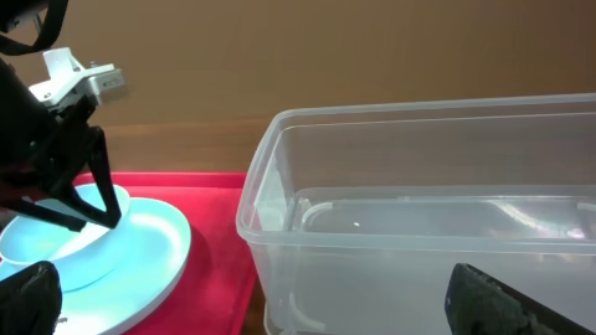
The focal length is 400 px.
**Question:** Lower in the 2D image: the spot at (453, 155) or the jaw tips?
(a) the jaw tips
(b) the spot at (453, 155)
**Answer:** a

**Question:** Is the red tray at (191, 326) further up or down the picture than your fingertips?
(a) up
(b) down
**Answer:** b

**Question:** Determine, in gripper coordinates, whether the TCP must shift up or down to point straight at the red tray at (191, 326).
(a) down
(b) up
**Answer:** a

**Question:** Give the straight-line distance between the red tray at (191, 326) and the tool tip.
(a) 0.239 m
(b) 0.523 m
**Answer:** a

